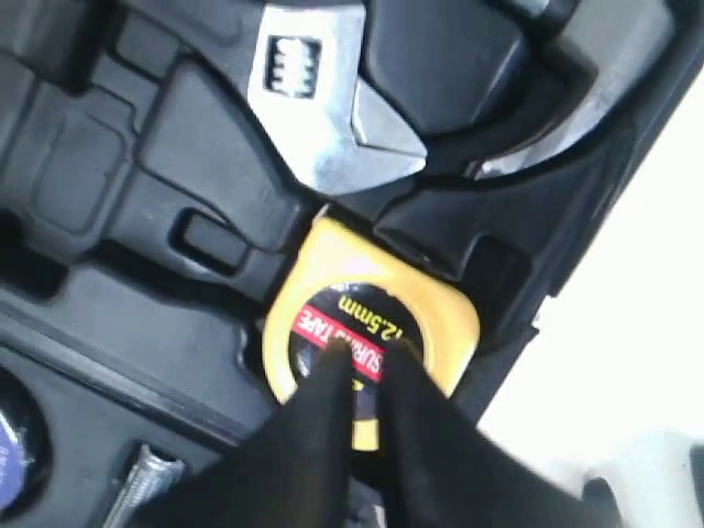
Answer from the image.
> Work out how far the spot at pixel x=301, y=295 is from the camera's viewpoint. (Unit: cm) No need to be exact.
About 16 cm
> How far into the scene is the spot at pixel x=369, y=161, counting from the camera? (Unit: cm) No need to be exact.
About 16 cm
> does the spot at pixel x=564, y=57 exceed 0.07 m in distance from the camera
Yes
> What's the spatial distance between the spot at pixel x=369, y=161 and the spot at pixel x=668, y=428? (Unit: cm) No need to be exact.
About 14 cm
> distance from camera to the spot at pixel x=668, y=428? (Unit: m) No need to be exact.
About 0.19 m
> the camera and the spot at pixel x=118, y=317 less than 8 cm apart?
No
